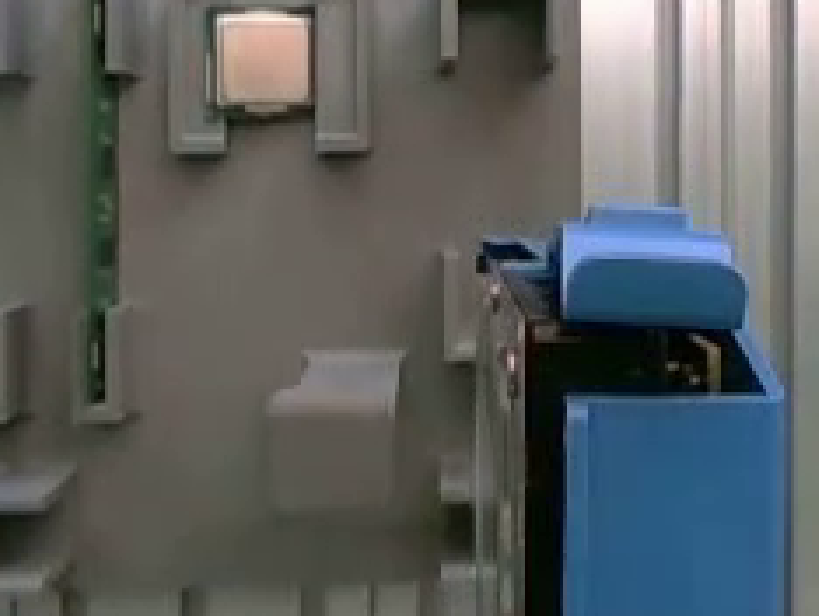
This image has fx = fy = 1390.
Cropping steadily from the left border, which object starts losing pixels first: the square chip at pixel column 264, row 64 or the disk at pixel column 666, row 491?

the square chip

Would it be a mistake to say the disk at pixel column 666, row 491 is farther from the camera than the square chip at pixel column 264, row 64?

yes

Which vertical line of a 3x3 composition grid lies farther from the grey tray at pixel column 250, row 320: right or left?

right

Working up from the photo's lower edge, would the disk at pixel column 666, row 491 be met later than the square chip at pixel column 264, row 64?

no

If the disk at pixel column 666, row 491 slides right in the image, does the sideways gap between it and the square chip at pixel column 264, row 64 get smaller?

no

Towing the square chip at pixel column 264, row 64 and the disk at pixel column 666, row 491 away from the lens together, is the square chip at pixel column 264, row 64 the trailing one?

no

